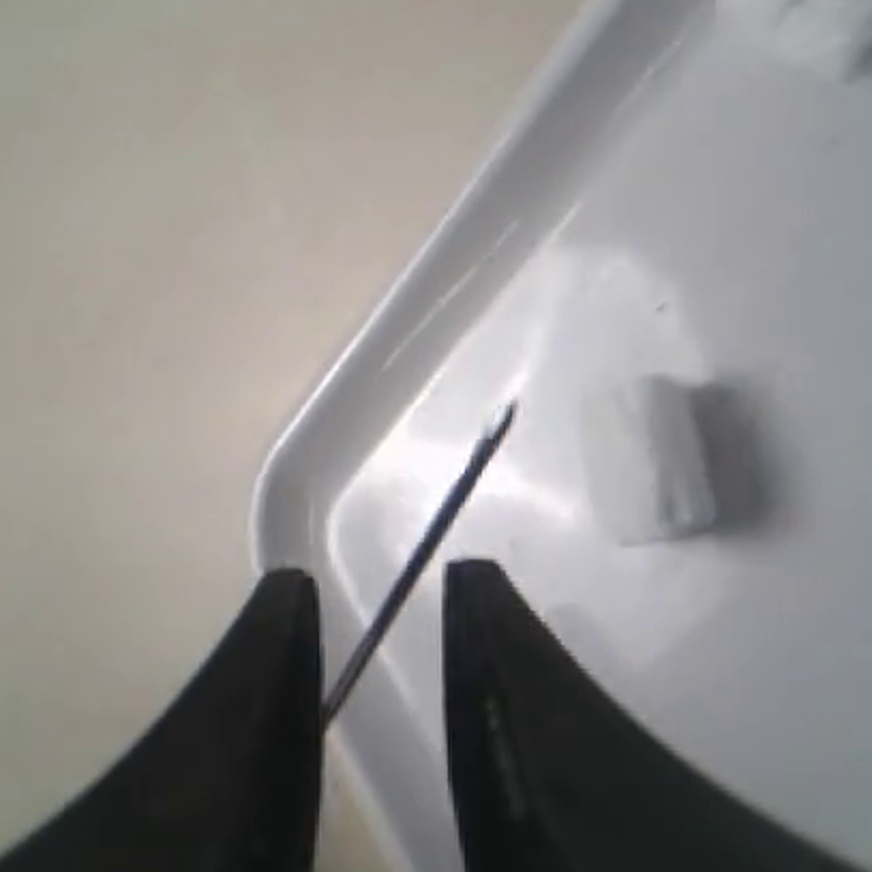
### An arrow drawn on the photo from the metal skewer at (489,442) to the white block at (641,438) points which way horizontally, right or left?
right

### To increase the gap between the metal skewer at (489,442) and the white block at (641,438) by moving only the metal skewer at (489,442), do I sweep it right or left in the image?
left

